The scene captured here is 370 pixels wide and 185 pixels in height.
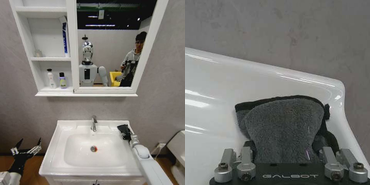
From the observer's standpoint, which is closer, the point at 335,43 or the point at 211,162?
the point at 211,162

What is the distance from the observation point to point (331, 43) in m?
0.26

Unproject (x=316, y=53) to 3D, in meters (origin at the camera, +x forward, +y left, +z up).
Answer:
(0.265, -0.050, 0.051)

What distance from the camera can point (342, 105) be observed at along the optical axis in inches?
9.78

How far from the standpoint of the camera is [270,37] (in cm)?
25.6

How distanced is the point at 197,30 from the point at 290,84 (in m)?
0.14

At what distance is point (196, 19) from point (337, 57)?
0.18 m

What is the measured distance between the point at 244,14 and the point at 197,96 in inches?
4.51

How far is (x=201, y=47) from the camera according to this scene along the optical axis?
0.26 metres

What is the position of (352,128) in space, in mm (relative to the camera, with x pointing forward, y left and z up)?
(317, -118, -58)

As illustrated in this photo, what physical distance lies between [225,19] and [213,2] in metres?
0.02

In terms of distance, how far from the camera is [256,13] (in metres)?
0.24

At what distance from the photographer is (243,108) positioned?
0.740ft

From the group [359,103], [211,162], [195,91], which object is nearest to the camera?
[211,162]

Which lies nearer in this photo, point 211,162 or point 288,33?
point 211,162

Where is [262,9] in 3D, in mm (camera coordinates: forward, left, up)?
(242, 18, 98)

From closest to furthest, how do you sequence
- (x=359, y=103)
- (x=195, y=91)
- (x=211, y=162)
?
(x=211, y=162)
(x=195, y=91)
(x=359, y=103)

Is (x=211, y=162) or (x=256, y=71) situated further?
(x=256, y=71)

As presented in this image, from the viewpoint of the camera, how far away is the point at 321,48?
26.2 centimetres

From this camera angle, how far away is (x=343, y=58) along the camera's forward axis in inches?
10.54

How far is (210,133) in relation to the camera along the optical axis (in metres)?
0.22

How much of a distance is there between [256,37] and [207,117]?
11.6 centimetres

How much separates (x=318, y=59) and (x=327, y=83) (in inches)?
1.37
